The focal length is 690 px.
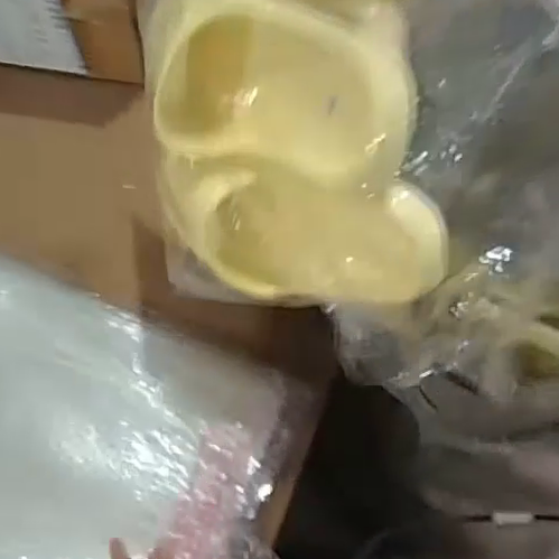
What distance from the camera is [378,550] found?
1061mm

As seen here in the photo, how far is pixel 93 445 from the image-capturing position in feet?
2.037

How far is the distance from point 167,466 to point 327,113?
36.1 centimetres

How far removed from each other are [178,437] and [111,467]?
68 mm

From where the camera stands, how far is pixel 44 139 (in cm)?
100.1

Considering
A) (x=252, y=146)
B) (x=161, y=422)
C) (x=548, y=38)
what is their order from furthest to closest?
(x=161, y=422), (x=252, y=146), (x=548, y=38)

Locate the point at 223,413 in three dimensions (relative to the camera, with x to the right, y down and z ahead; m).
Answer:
(-0.055, 0.131, 0.651)

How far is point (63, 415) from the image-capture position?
62.8 centimetres

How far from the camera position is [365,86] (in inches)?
14.91

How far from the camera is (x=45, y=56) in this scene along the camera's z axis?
31.61 inches

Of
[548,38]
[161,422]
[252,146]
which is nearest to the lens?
[548,38]

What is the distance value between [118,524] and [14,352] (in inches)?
7.65

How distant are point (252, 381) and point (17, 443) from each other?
231 mm

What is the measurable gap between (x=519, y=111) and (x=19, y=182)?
0.811 m

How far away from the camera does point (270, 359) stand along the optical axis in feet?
2.246

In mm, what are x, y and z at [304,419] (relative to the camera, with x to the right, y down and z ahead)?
(23, 139, 670)

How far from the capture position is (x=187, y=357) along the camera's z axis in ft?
2.204

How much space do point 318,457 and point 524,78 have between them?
0.894 m

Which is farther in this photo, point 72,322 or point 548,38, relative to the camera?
point 72,322

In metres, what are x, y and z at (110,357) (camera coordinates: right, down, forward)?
(-0.165, 0.077, 0.651)

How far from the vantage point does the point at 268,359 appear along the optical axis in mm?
685
